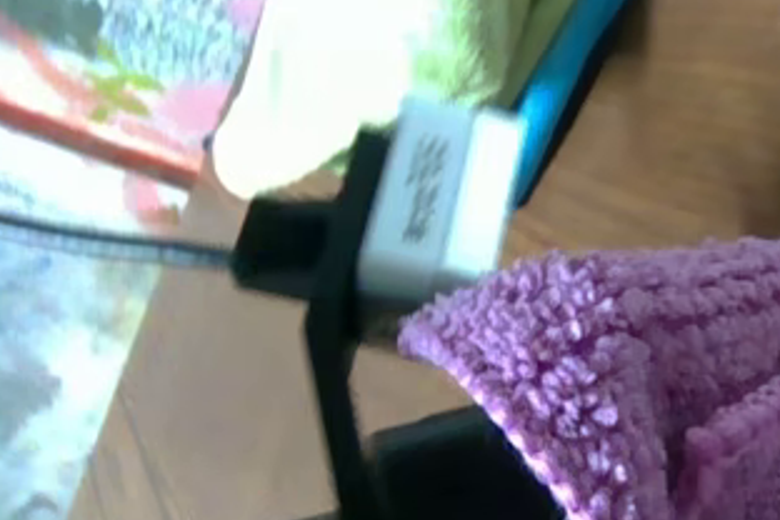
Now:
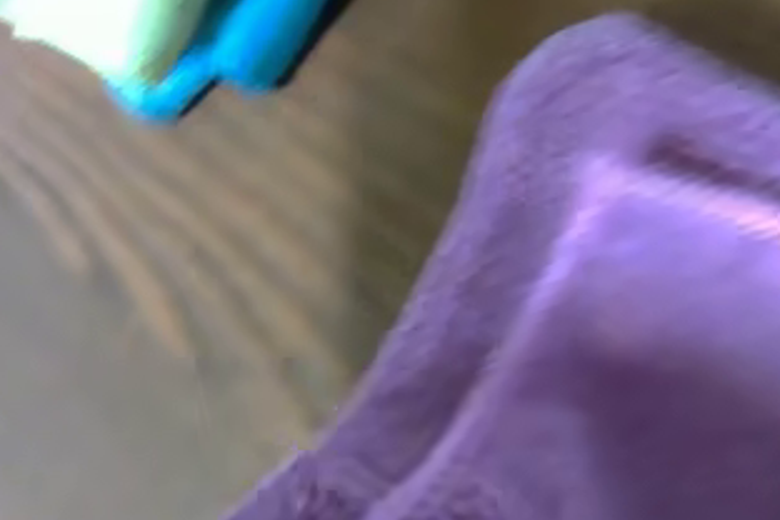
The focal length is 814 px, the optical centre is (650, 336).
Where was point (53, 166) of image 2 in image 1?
hidden
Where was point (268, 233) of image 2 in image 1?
hidden
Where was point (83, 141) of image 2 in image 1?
hidden
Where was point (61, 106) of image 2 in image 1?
hidden
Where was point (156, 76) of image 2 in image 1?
hidden
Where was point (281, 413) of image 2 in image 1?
hidden
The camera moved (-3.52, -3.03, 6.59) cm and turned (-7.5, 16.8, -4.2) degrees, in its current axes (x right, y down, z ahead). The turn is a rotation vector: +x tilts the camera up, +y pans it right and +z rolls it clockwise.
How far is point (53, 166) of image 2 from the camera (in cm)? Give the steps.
In image 1: hidden, so can't triangulate
Depth by eye: about 25.6 cm
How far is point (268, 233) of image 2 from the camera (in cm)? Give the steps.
In image 1: hidden, so can't triangulate
Depth by eye: about 20.5 cm
